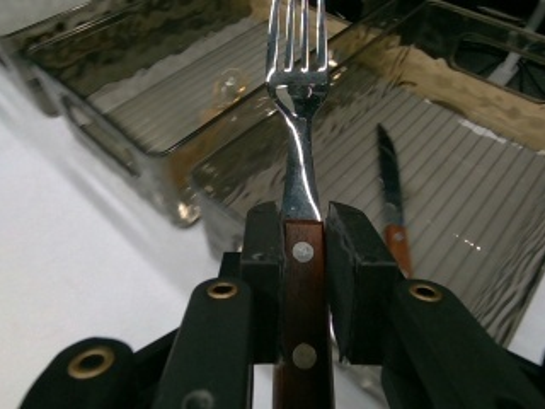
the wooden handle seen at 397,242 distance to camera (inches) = 9.7
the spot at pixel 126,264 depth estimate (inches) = 9.5
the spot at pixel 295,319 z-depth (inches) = 3.2
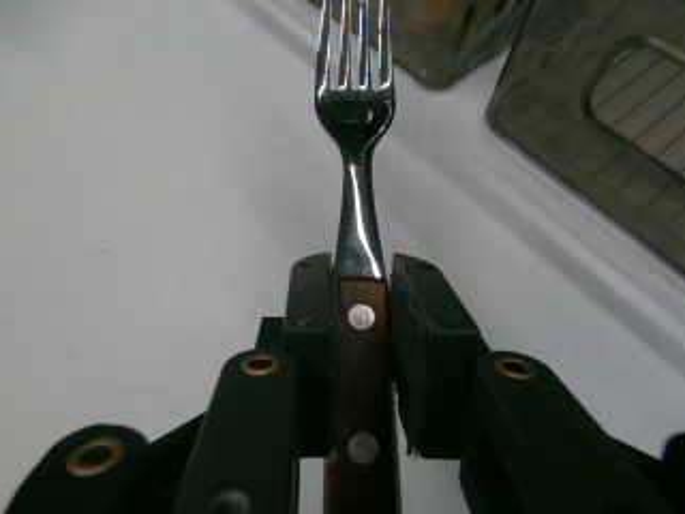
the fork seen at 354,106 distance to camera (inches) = 4.4
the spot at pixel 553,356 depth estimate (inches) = 6.1
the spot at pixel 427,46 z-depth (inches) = 7.7
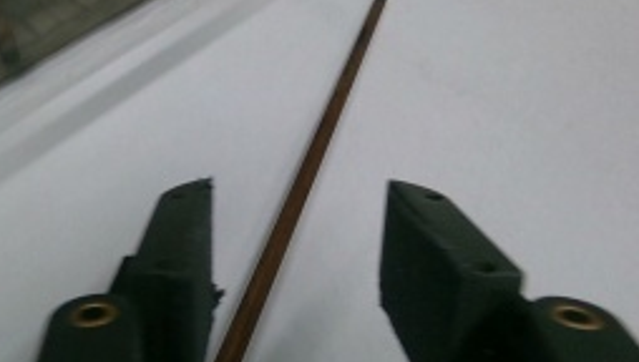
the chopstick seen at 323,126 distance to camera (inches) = 7.3
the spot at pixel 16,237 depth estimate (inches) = 5.7
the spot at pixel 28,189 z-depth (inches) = 6.1
